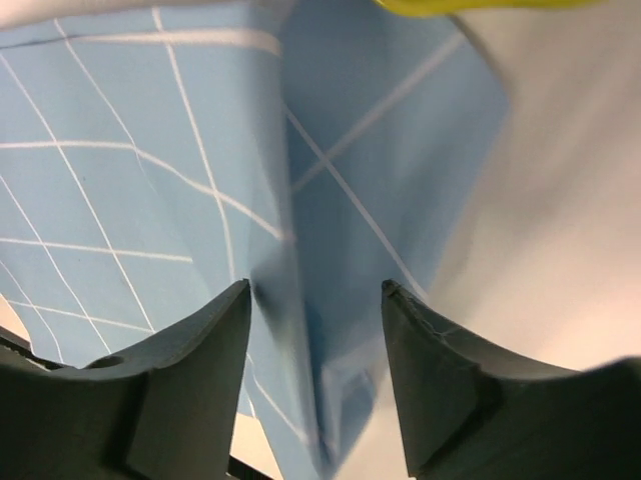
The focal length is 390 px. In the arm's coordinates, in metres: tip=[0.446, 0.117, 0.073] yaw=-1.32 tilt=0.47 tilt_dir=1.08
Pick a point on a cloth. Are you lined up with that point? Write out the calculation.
Cloth: at (331, 230)
Spot straight below the gripper: (315, 285)
Gap right in the image: about -0.007 m (measured in the arm's xy plane; from this camera angle, the point appears right of the landing spot)
Gap up in the image: about 0.001 m
Image right, in the arm's axes = (cos(yaw), sin(yaw)) = (cos(-1.32), sin(-1.32)) = (0.248, -0.969)
Image up, in the arm's axes = (-sin(yaw), cos(yaw)) = (0.969, 0.248)
Move = gap right * image right + gap up * image up = -0.007 * (0.248, -0.969) + 0.001 * (0.969, 0.248) = (-0.001, 0.007) m
Goal = tip + move = (0.446, 0.117) + (-0.001, 0.007) = (0.445, 0.124) m
Distance to move = sqrt((-0.001)^2 + 0.007^2) = 0.007 m
Lined up (within 0.02 m)? 0.007 < 0.02, so yes
